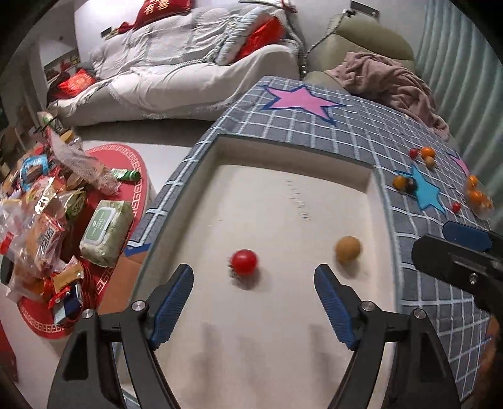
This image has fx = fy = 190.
Query: If the red fruit at (244, 262) should be pushed toward the tan round fruit at (348, 249), do the fingers go on its right or left side in the camera image?
Result: left
Query: Camera's view: is leftward or rightward the way to push the tan round fruit at (348, 249) so it ends up touching the red fruit at (244, 262)?
Result: leftward
